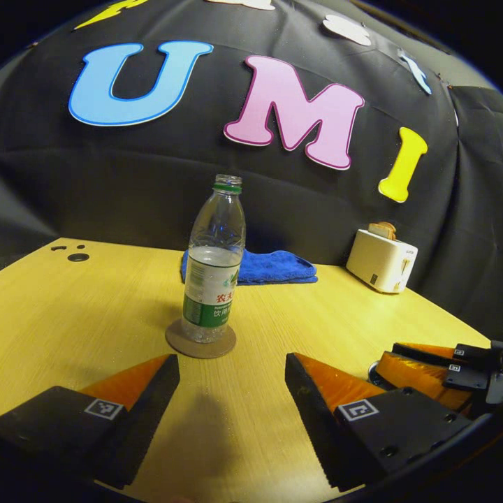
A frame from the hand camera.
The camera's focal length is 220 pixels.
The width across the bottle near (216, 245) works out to 25 mm.
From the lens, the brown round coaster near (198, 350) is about 122 mm away.
